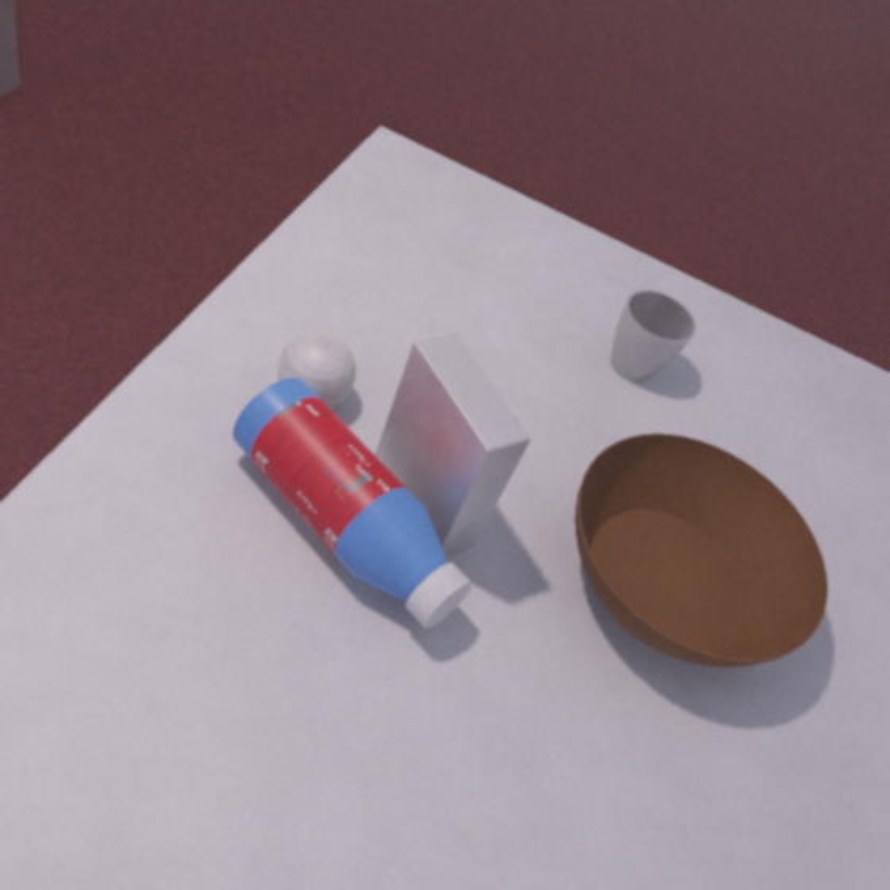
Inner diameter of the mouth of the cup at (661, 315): 1.7 inches
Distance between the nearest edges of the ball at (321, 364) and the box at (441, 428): 1.3 inches
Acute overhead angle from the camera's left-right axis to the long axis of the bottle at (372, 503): 46 deg
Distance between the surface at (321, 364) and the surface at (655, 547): 8.2 inches
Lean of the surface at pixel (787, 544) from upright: 24 deg
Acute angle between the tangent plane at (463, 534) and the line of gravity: 0 deg
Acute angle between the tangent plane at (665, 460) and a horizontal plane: 65 deg
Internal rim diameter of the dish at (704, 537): 5.3 inches
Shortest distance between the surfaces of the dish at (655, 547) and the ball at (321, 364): 5.2 inches
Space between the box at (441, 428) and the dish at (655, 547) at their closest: 1.6 inches
